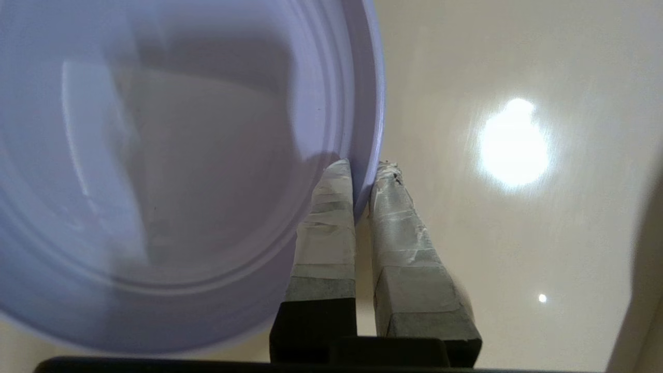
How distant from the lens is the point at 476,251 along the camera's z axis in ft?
0.498

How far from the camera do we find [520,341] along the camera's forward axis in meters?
0.159

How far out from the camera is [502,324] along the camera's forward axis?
0.521 ft

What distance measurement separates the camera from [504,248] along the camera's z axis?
15.1cm

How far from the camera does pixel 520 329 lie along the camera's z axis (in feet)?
0.521
